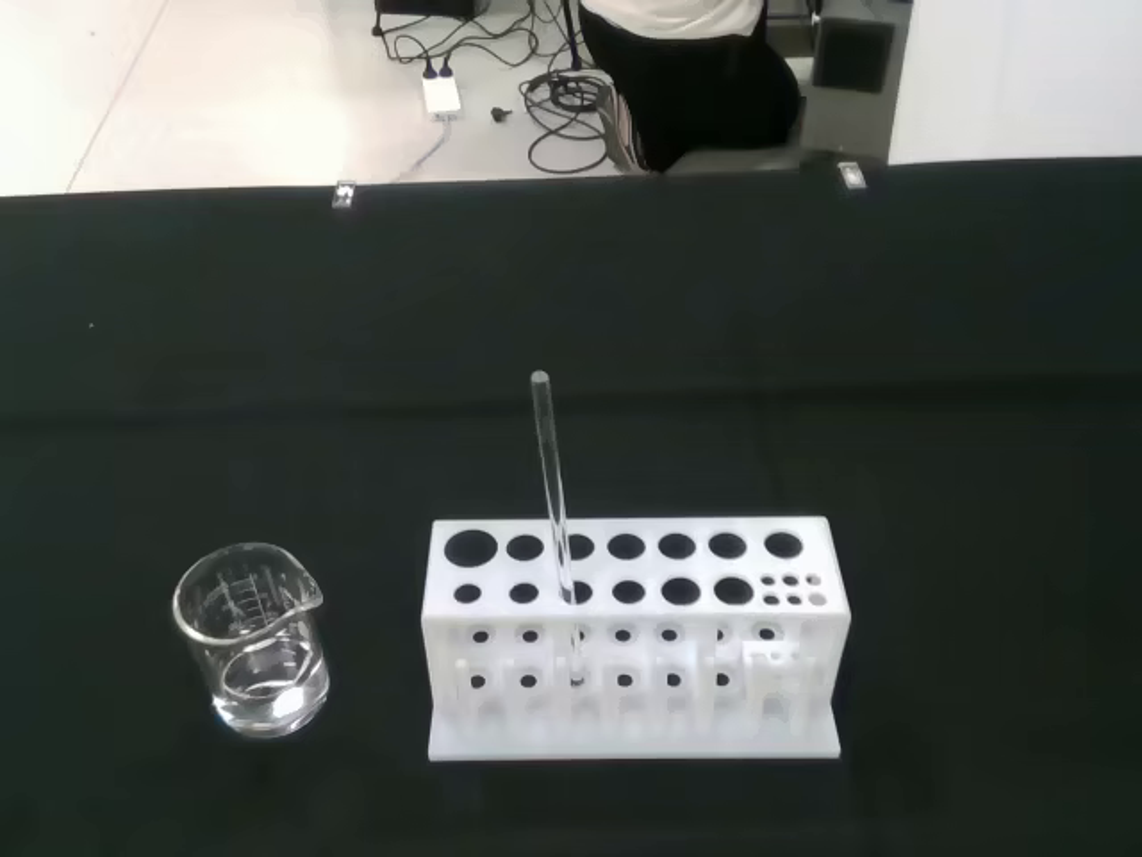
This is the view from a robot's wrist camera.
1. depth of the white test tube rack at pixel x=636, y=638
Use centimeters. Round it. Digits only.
59
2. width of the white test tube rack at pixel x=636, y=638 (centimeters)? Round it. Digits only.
13
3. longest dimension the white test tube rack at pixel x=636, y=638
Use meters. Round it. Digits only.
0.23
